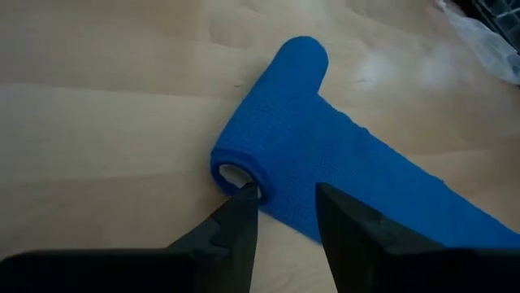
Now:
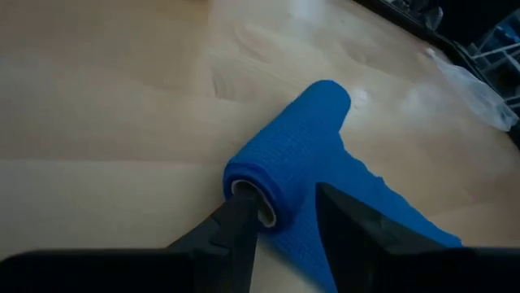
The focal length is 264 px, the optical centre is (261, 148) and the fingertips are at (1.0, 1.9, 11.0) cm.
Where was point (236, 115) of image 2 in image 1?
[232, 62]
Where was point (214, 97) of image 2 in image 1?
[210, 41]
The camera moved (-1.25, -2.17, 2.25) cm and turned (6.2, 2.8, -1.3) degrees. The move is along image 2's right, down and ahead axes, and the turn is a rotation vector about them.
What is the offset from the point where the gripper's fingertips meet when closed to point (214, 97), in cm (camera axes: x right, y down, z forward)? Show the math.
In image 1: (210, 41)
Lens distortion: small
With the camera's turn undone = (210, 41) rotated by (-6.2, -2.8, 1.3) degrees = (201, 71)
Shift in y = 71 - 97 = -26 px
Pixels from centre = 71 - 148 = -77 px
Depth = (focal length · move down - pixels from centre · move ahead) / shift = (264 · (-2.17) - (-77) · 2.25) / (-26) = (-572.88 - (-173.25)) / (-26) = -399.63 / (-26) = 15.4 cm
Right of the camera = (x - centre x) · depth / focal length = (214 - 261) · 15.4 / 264 = -2.7 cm
Down from the camera = (y - centre y) · depth / focal length = (97 - 148) · 15.4 / 264 = -3.0 cm
From the fingertips = (right, down, depth) - fingertips = (-2.7, -3.0, 15.4) - (1.0, 1.9, 11.0) = (-3.7, -4.9, 4.4) cm
Between the fingers? no
